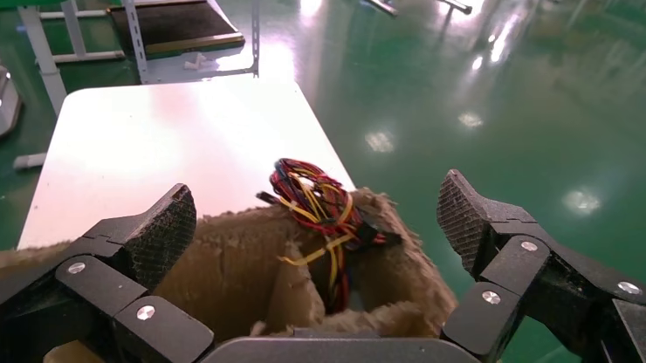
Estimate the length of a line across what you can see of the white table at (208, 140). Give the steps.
Actual size ≈ 57.5 cm
Opposite edges: (41, 171), (318, 121)
Size in the image = sqrt((318 - 41)^2 + (171 - 121)^2) = 281 px
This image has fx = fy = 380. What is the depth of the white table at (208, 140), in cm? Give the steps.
Depth = focal length * actual size / size in the image = 380 * 57.5 / 281 = 77.8 cm
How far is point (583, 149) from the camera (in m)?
1.995
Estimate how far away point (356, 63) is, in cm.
264.7
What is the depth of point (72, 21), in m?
2.113
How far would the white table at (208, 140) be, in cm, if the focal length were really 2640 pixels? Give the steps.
Depth = focal length * actual size / size in the image = 2640 * 57.5 / 281 = 540.2 cm
